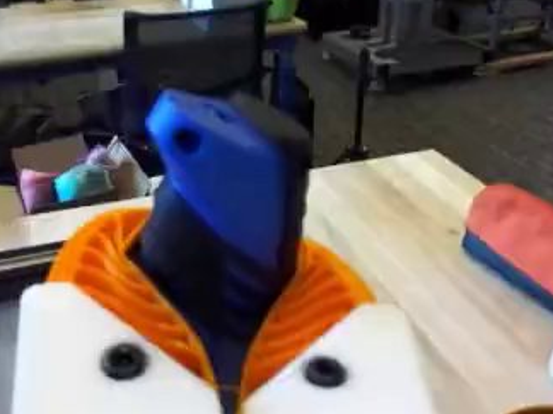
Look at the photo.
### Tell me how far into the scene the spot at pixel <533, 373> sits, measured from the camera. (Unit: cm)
65

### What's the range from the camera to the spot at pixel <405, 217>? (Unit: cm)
90

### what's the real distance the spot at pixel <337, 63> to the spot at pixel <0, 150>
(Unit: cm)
280

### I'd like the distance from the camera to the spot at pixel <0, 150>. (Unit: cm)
224

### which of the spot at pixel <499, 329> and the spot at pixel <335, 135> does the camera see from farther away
spot at pixel <335, 135>

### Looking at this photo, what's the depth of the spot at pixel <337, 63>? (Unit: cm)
450

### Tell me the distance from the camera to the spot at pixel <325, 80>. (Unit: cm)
421

